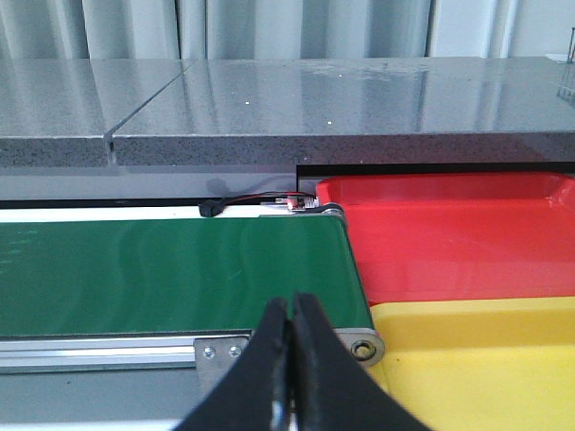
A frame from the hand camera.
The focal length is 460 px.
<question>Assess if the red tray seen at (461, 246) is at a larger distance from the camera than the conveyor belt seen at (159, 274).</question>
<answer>yes</answer>
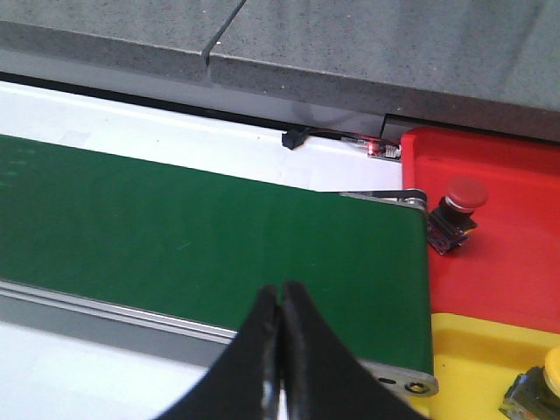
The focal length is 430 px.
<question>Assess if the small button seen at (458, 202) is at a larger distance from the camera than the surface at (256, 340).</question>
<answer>yes</answer>
